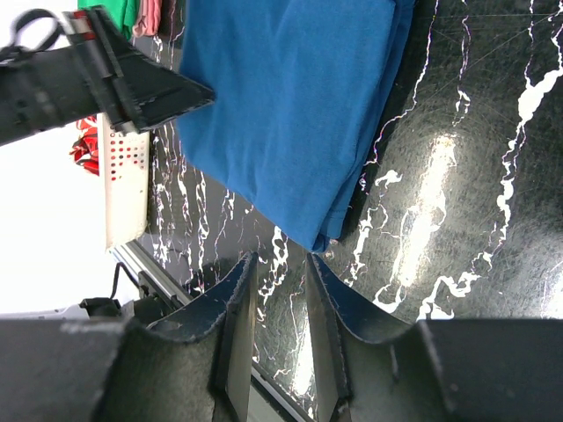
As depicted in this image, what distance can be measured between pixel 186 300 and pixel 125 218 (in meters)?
0.174

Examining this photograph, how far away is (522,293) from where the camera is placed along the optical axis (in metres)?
0.209

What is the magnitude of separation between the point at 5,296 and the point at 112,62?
0.730 m

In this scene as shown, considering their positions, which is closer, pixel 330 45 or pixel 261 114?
pixel 330 45

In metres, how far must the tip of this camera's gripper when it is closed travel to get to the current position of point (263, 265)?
0.253

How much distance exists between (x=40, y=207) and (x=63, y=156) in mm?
123

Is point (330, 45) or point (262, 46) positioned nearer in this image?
point (330, 45)

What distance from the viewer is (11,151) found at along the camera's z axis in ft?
2.137

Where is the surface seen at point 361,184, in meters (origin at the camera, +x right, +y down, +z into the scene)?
(0.062, -0.025, 0.282)

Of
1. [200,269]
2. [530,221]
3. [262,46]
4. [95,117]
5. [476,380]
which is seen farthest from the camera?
[95,117]

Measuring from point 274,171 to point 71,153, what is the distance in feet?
1.573

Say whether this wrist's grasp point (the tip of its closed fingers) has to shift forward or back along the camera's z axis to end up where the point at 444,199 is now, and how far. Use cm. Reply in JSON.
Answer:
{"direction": "forward", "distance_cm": 8.5}

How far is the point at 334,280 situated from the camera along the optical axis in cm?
11.0

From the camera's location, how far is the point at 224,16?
0.311 m

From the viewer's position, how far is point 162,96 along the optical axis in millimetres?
315

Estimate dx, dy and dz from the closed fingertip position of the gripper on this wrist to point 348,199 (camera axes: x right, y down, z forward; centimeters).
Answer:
(5.3, -3.2, 12.7)

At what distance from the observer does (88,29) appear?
0.851ft

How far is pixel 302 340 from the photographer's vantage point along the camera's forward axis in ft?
1.220

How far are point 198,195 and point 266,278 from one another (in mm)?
164

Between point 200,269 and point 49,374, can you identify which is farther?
point 200,269

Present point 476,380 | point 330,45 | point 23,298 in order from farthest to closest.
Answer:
point 23,298 → point 330,45 → point 476,380

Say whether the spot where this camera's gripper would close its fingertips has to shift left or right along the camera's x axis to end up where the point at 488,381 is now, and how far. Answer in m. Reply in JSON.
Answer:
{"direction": "right", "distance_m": 0.020}

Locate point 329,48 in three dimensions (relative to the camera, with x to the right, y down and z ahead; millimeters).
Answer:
(32, -121, 250)

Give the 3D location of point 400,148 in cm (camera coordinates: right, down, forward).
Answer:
(8.4, -4.9, 25.1)

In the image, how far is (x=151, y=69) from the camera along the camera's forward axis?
30.3 cm

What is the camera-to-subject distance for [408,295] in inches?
10.53

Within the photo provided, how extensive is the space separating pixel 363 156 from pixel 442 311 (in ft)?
0.419
